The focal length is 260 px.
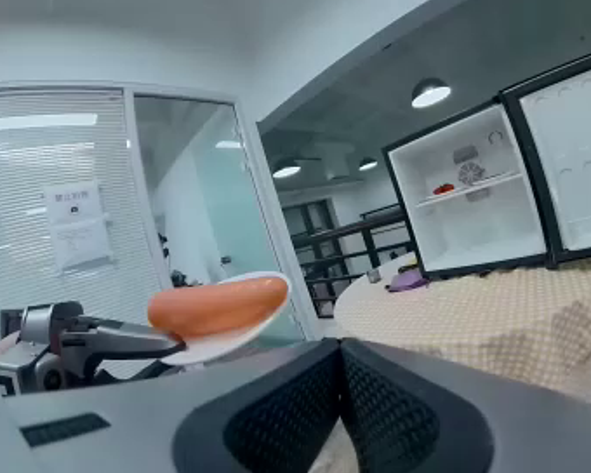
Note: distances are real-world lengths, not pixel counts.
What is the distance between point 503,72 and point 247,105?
119.09 inches

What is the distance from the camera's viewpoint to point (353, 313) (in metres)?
0.742

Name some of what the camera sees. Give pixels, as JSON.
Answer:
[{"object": "plate", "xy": [247, 338]}]

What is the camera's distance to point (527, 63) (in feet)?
6.313

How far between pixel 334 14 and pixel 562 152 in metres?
1.786

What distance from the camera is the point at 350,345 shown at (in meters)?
0.099

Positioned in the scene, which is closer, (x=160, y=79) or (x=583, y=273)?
(x=583, y=273)

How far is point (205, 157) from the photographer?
218.7 centimetres

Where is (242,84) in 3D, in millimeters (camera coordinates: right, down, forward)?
(-517, -1354, 2174)

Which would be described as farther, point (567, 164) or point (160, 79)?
point (160, 79)

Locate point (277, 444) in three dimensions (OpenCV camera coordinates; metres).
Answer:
(-0.008, 0.067, 0.074)

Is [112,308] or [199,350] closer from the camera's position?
[199,350]

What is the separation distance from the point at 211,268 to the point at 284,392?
2.238 metres

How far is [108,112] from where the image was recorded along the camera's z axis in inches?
57.84

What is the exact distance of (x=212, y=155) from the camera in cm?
220.2

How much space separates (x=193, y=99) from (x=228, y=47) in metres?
0.699

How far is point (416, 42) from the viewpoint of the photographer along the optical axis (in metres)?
2.128

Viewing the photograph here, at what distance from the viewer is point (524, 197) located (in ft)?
1.989
